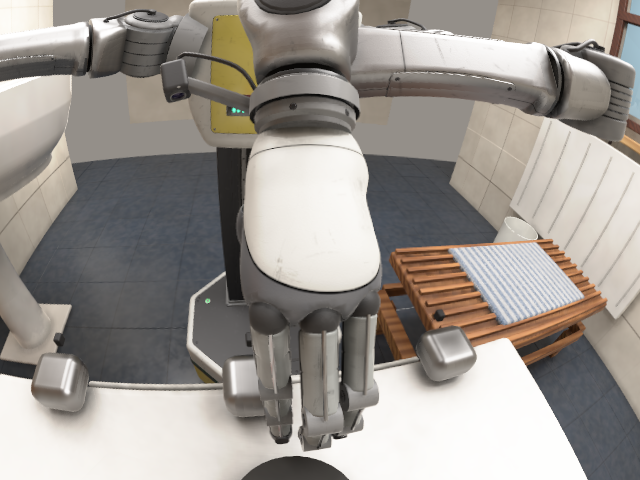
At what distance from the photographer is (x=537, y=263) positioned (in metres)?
1.149

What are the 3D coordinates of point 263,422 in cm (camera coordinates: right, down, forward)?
(-4.6, 14.7, 21.8)

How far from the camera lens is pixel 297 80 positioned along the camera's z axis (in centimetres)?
14.2

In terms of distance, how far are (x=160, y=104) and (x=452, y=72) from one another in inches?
162.66

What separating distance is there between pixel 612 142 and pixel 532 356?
1.338 m

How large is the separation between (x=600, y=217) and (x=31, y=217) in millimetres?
3449

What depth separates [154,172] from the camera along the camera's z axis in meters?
2.337

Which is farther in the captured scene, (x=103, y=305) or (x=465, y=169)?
(x=465, y=169)

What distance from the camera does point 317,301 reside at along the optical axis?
4.98 inches

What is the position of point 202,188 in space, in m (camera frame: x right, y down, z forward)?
(-0.882, -0.387, 2.197)

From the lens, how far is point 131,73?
1.323 ft

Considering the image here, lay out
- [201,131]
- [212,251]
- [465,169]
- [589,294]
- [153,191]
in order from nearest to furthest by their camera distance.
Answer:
[201,131] → [589,294] → [212,251] → [153,191] → [465,169]

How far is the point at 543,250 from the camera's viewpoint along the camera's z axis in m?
1.244

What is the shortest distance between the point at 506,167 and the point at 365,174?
2463 mm

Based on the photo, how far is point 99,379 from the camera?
946 mm

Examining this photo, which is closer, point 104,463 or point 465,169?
point 104,463

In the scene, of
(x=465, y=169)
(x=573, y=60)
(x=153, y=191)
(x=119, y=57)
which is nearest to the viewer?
(x=573, y=60)

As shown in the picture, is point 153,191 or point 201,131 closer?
point 201,131

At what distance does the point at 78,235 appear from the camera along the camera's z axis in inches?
62.66

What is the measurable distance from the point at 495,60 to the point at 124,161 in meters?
3.080

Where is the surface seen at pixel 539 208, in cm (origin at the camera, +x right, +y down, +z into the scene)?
(147.8, -21.2, 172.2)

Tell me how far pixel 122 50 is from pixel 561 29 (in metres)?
2.431

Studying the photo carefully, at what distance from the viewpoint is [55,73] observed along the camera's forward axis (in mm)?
311
